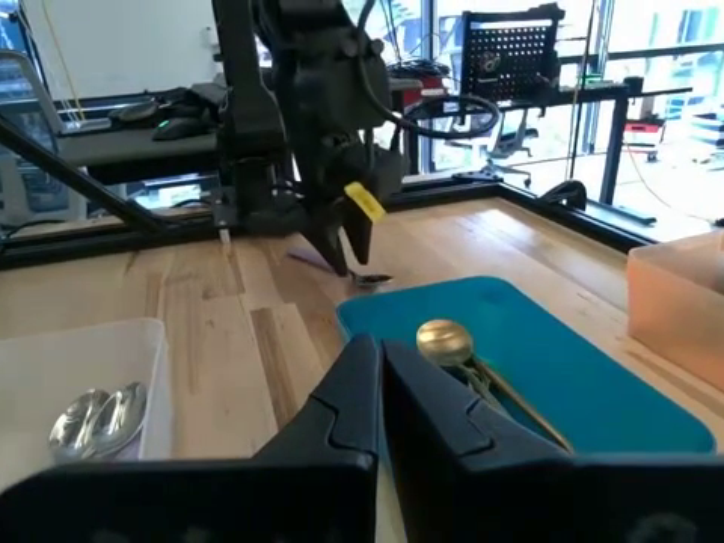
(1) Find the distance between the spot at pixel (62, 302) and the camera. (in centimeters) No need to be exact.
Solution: 50 cm.
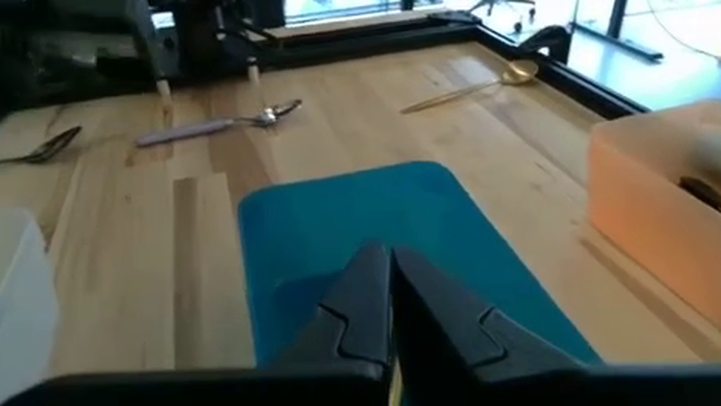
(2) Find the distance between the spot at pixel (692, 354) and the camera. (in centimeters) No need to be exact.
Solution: 27 cm.
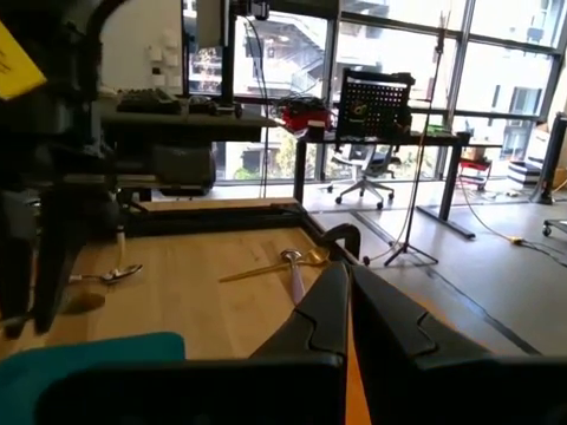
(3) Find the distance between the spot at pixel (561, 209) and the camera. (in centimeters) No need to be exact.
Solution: 380 cm.
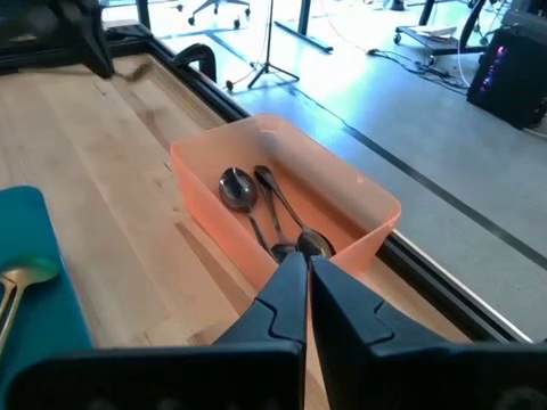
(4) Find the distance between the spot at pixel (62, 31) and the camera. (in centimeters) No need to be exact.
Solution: 39 cm.
